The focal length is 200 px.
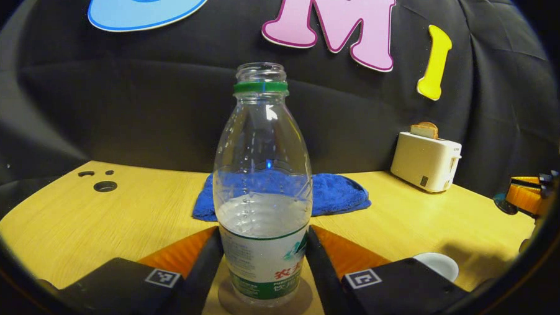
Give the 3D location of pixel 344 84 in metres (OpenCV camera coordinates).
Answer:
(0.149, -0.181, 0.410)

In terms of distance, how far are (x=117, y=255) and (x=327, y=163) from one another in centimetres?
49.7

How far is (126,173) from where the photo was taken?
0.362m

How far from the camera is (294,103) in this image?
40.1cm

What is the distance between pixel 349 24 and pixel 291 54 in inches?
6.73

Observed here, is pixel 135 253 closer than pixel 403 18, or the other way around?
pixel 135 253

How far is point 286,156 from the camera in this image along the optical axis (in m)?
0.096

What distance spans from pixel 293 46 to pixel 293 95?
11.5cm

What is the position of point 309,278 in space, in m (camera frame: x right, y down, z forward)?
(0.037, 0.159, 0.191)

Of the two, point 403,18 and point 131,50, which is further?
point 403,18

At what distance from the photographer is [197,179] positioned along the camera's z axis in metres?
0.414

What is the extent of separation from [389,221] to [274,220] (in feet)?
1.090

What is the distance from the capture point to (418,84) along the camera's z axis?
18.61 inches

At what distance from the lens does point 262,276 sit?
106mm

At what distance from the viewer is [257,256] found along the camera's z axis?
0.329 ft

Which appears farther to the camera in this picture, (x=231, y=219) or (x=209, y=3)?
(x=209, y=3)

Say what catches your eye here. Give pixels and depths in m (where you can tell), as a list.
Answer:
- boxy cream toaster (426, 161): 0.467 m
- water bottle (263, 190)
- thin round coaster (265, 314)
- white saucer-shaped lid (437, 264)
- pale wood-grain table (111, 221): 0.212 m

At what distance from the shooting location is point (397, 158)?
591 millimetres
